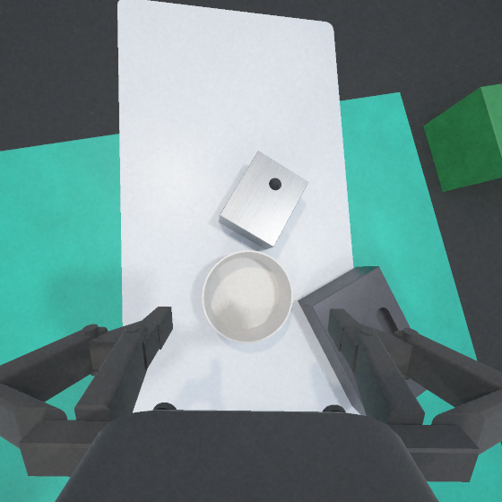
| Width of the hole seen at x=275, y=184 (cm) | 1 centimeter |
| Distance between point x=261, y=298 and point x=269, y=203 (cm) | 8 centimeters |
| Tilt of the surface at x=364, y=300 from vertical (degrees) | 90° |
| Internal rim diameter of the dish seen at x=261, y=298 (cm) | 7 centimeters |
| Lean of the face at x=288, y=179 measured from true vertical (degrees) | 90° |
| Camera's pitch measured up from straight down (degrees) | 10° |
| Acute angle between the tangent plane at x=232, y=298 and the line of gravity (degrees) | 90° |
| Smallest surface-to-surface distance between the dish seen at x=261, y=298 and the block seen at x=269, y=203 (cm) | 1 centimeter |
